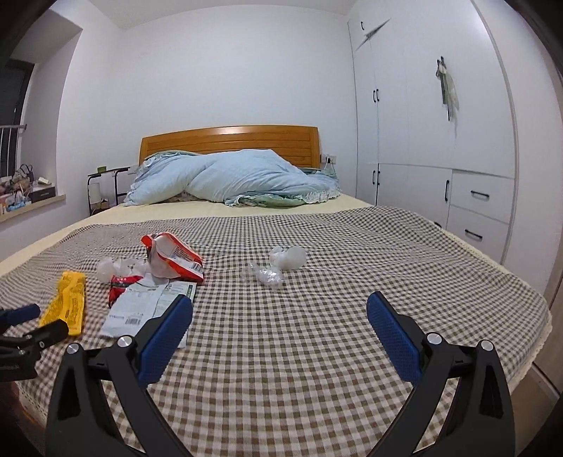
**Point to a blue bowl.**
not in frame

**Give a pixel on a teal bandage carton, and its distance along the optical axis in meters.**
no teal bandage carton in this image

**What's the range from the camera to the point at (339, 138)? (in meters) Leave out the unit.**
2.00

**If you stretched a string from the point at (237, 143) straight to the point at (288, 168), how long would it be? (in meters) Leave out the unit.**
0.78

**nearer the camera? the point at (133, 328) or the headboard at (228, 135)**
point at (133, 328)

